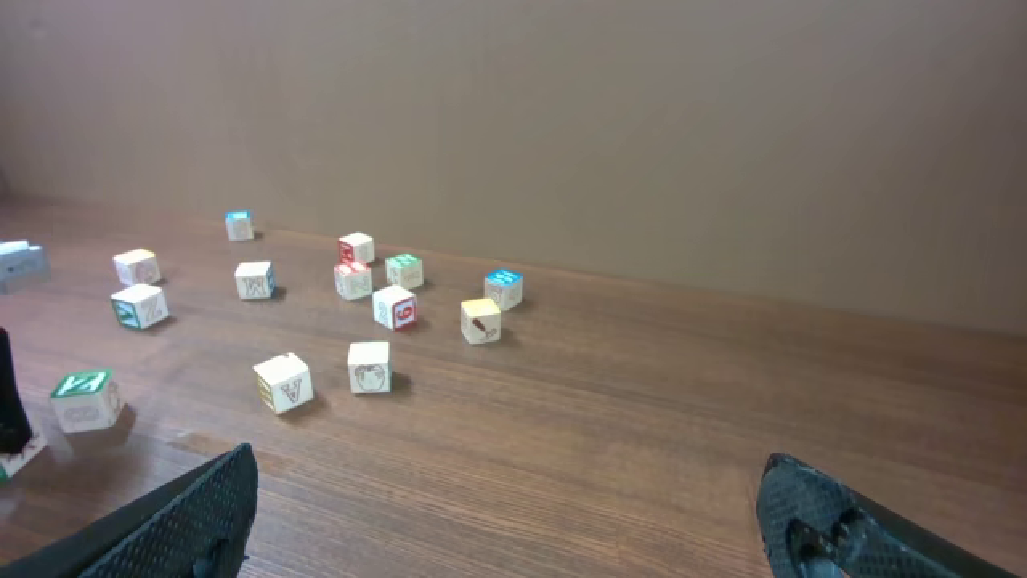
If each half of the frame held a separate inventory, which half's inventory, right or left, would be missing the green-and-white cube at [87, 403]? right
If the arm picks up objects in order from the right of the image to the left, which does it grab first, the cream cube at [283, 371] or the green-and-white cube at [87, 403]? the cream cube
